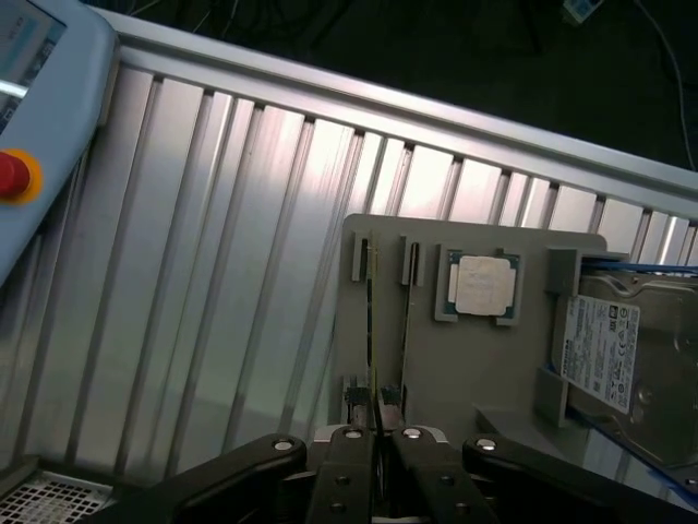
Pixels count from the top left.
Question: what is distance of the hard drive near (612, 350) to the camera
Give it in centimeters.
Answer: Around 25.9 centimeters.

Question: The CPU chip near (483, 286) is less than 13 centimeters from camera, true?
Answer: No.

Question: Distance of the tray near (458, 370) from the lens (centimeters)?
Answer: Around 33.4 centimeters.

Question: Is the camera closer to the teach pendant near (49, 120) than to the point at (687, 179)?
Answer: Yes.

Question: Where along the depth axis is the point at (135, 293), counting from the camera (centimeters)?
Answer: Around 33.1 centimeters.

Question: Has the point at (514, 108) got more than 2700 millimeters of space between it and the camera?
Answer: No.

